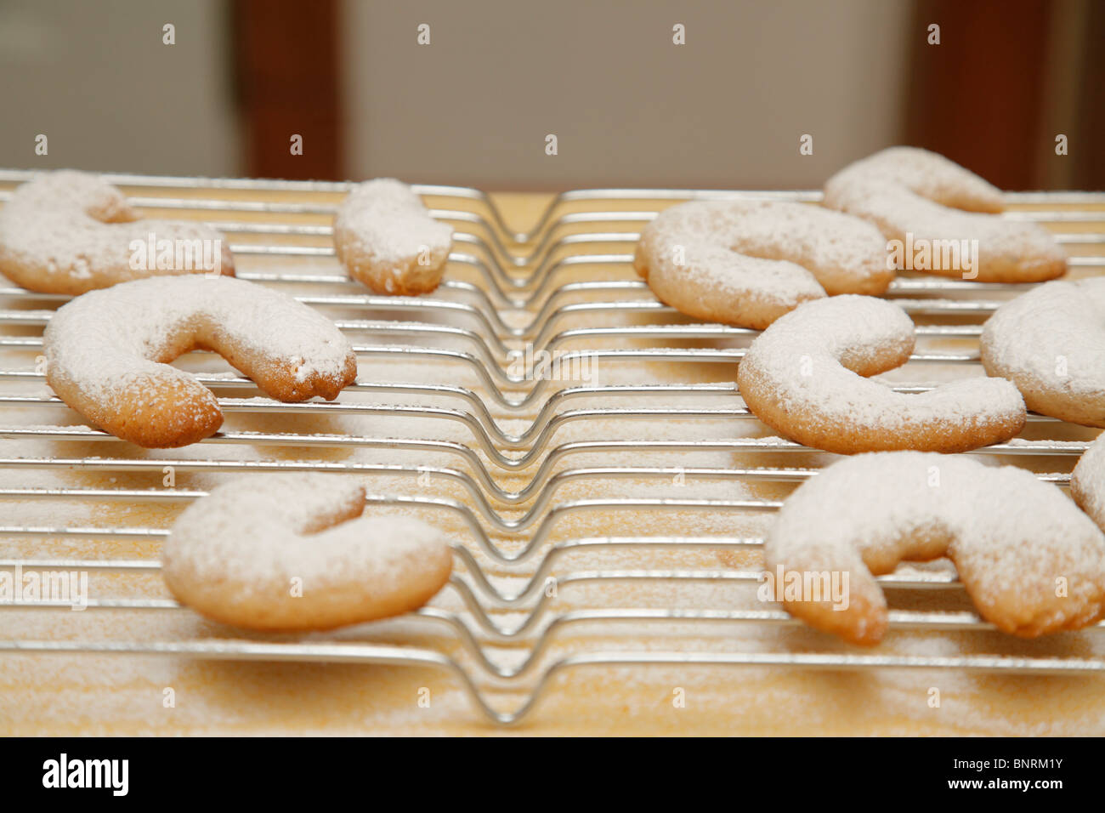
In the real world, the longest dimension of the crescent cookie at (172, 326) is about 6.0cm.
In reality, the small broken cookie piece is 2.3cm wide.
A straight line from the small broken cookie piece at (391, 239) to the crescent cookie at (172, 326) would be 6.0cm long.
